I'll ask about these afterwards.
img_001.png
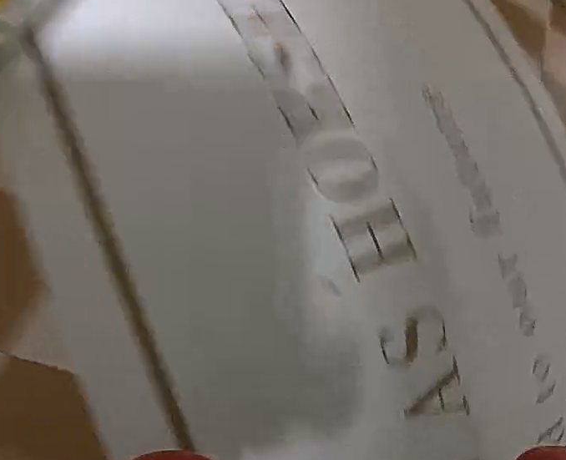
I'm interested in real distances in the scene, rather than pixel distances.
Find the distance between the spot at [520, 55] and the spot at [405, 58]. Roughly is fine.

10 centimeters

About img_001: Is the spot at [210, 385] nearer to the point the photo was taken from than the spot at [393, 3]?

yes

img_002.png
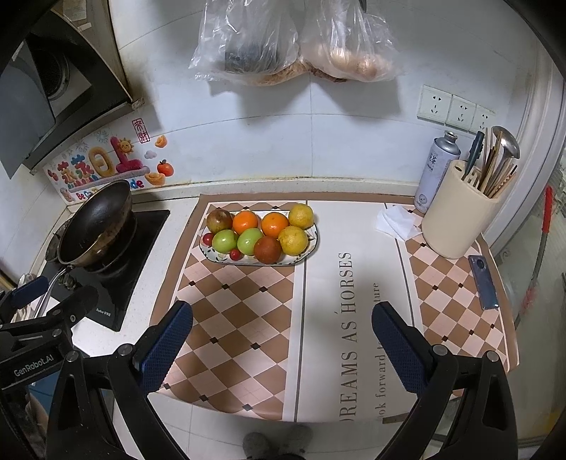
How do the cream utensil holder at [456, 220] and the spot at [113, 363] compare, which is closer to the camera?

the spot at [113, 363]

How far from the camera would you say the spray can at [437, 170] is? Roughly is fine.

42 centimeters

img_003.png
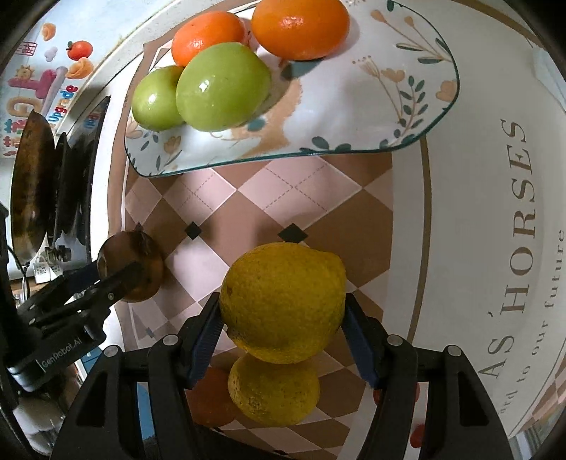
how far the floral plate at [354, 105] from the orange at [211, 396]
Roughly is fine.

22 centimeters

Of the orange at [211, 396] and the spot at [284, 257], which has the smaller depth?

the spot at [284, 257]

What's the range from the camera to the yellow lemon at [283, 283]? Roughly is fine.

8 centimeters

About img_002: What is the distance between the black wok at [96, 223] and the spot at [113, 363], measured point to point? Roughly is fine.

73 centimeters

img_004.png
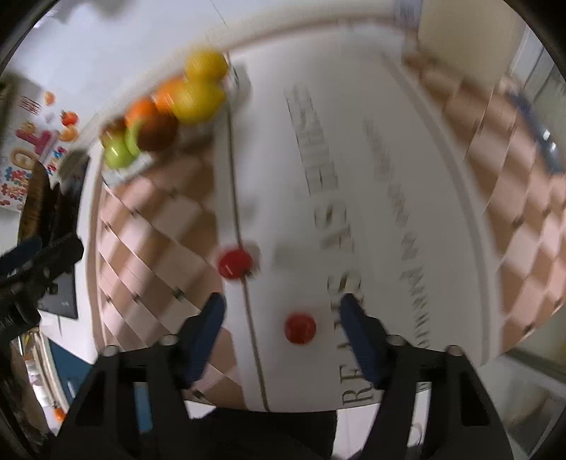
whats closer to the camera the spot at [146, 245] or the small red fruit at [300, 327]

the small red fruit at [300, 327]

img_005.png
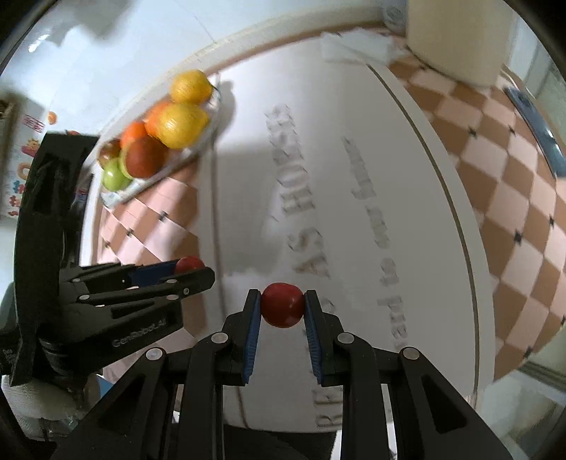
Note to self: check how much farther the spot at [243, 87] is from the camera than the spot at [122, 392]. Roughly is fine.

23 centimeters

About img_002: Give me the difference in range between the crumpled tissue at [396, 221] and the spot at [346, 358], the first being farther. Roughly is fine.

17 centimeters

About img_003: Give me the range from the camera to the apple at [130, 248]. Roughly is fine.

15 centimeters

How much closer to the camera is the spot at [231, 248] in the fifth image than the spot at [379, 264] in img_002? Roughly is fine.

23 centimeters

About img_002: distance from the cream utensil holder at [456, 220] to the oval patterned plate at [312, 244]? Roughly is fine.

34 centimeters

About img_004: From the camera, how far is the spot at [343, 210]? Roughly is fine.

18 centimeters

